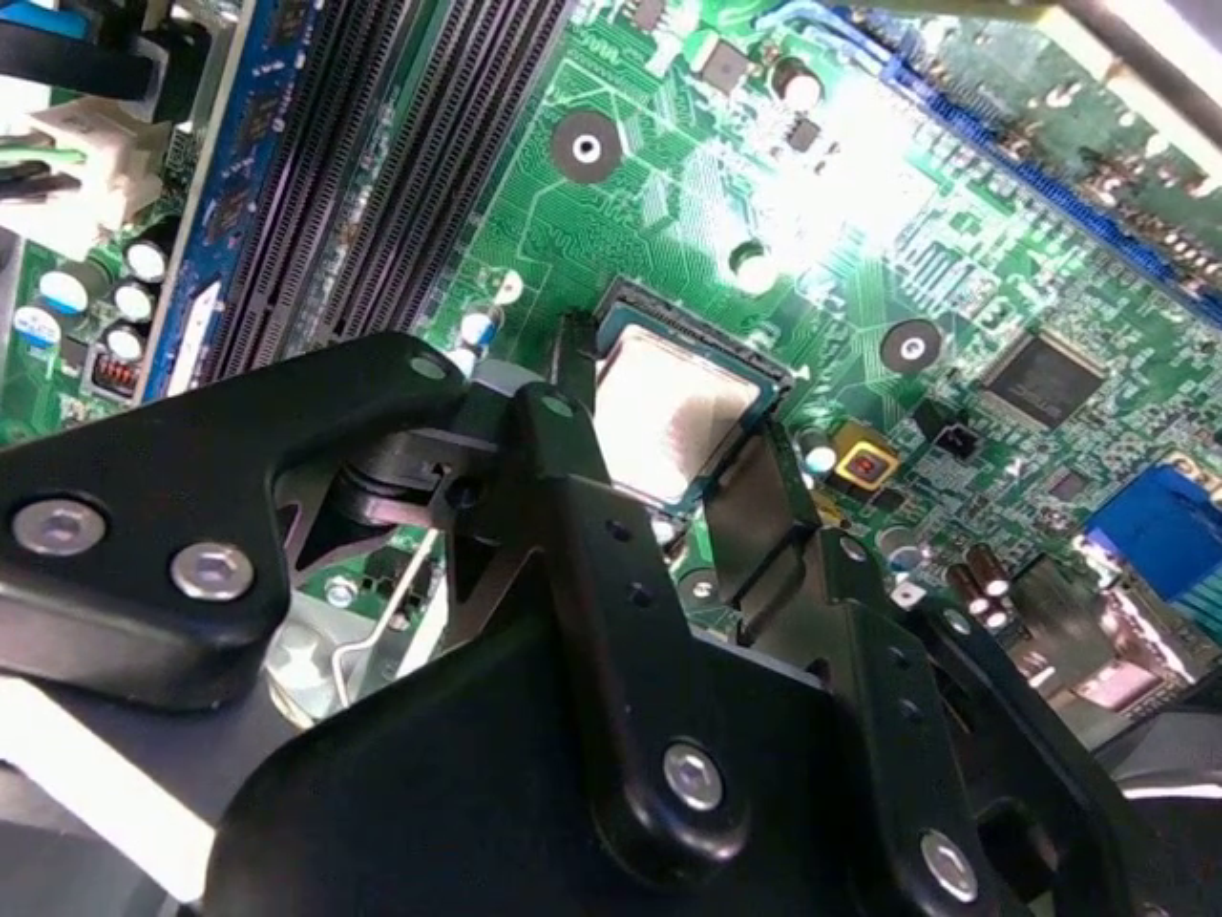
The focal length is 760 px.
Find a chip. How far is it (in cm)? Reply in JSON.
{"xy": [1041, 381], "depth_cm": 15.4}
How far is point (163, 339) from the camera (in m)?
0.114
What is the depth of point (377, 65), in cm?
11.9
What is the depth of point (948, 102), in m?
0.115
